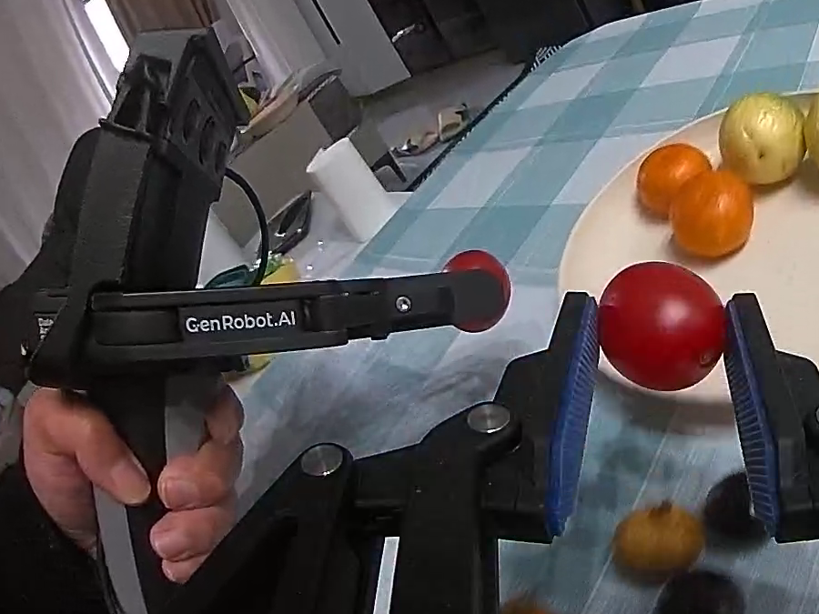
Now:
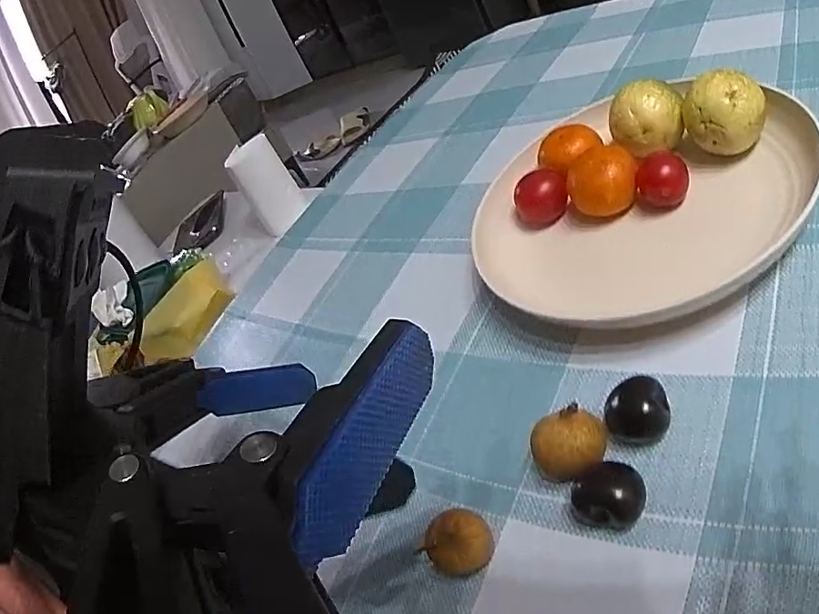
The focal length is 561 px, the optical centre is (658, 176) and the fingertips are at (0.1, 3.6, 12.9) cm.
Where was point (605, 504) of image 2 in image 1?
out of view
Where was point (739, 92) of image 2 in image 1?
out of view
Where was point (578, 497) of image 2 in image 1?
[665, 605]
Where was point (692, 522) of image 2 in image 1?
out of view
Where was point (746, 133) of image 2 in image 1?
out of view
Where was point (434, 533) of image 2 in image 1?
out of view
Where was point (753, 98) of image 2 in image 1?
out of view
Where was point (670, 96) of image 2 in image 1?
[790, 114]
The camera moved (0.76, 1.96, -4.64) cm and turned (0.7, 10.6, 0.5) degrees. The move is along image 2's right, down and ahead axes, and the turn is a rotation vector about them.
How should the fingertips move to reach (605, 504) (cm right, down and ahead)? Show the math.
Match in image 1: out of view, so can't triangulate
Estimated depth ≈ 17.1 cm
Right of the camera ≈ -1.9 cm
Down from the camera ≈ 11.5 cm
Offset = (right, down, depth) - fingertips = (-1.9, 11.5, 17.1) - (0.1, 3.6, 12.9) = (-2.0, 7.9, 4.2) cm
Between the fingers? no
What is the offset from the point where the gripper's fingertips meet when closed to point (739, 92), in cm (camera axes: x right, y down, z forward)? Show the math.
Match in image 1: out of view, so can't triangulate
Estimated depth ≈ 31.6 cm
Right of the camera = (x - centre x) × depth / focal length = (739 - 658) × 31.6 / 561 = 4.6 cm
Down from the camera = (y - centre y) × depth / focal length = (92 - 176) × 31.6 / 561 = -4.7 cm
Offset = (right, down, depth) - fingertips = (4.6, -4.7, 31.6) - (0.1, 3.6, 12.9) = (4.5, -8.3, 18.7) cm
Between the fingers? no
